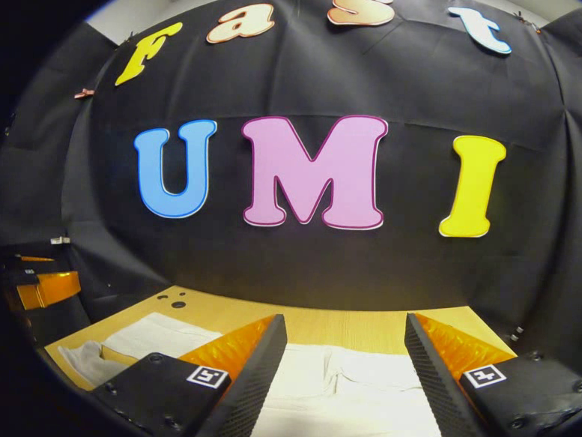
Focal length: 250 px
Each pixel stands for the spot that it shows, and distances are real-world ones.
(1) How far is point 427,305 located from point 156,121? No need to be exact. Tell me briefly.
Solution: Approximately 107 cm.
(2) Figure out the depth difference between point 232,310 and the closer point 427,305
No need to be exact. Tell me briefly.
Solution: Around 10 cm, I think.
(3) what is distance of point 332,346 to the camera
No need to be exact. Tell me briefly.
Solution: Approximately 51 cm.
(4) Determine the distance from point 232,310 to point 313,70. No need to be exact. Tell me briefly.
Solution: About 83 cm.
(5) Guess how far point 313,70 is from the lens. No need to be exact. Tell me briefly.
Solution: Approximately 50 cm.
